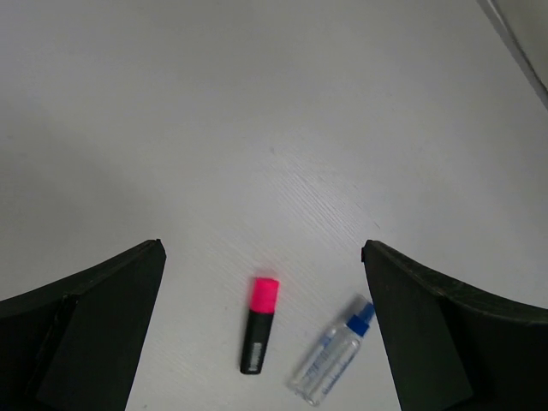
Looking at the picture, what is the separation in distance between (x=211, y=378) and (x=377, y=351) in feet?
0.658

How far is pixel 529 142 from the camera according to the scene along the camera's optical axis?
0.433 meters

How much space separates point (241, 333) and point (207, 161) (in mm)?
185

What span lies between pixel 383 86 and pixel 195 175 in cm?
22.7

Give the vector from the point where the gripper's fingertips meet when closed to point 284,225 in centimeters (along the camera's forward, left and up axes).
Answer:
(20.8, -1.5, 0.0)

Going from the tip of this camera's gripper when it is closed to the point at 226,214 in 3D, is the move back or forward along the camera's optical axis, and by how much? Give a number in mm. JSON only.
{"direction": "forward", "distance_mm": 190}

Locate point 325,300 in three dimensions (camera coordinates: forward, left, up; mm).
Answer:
(381, -56, -102)

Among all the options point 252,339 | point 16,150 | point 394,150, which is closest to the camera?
point 16,150

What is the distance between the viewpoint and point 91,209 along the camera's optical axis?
306 mm

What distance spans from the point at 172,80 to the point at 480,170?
0.376 meters

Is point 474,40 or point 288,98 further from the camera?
point 474,40

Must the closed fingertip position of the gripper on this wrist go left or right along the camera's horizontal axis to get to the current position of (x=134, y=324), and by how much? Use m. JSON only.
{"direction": "left", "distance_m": 0.045}

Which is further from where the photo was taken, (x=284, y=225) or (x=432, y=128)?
(x=432, y=128)

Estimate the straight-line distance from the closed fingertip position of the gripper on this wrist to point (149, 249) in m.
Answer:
0.048

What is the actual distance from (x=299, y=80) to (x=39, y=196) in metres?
0.267

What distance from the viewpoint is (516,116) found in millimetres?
423

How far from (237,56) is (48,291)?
29.4cm

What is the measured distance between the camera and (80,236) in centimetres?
30.7

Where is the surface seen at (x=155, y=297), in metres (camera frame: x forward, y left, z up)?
(0.140, 0.051, -0.037)

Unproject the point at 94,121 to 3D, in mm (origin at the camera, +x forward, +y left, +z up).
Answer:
(299, 163, 80)

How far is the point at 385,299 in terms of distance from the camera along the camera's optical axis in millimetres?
123

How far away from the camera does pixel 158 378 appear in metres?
0.341

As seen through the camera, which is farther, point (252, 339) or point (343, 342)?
point (343, 342)

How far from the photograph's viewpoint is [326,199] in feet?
1.205

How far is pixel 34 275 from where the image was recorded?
300 millimetres

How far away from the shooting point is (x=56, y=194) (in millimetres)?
297

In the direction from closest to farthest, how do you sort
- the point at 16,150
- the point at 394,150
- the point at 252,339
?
1. the point at 16,150
2. the point at 252,339
3. the point at 394,150
